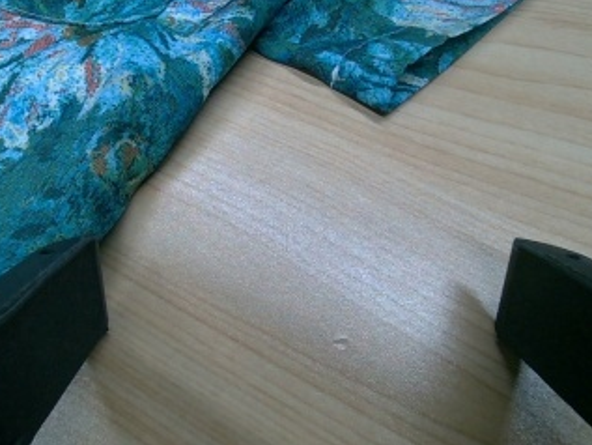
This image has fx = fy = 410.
Distance, pixel column 576, row 389 to pixel column 591, row 159?
A. 38 millimetres
B. 81 millimetres
Answer: B
Estimate how far pixel column 329, row 143 lies from pixel column 176, row 38 in the physical scene.
A. 115 millimetres
B. 80 millimetres
C. 56 millimetres
Answer: C
How far off is pixel column 320, row 212 from pixel column 454, row 107?
A. 31 millimetres
B. 17 millimetres
C. 58 millimetres
Answer: C
Depth reading at pixel column 329, row 143?
A. 121 millimetres
B. 73 millimetres
C. 44 millimetres
Answer: A
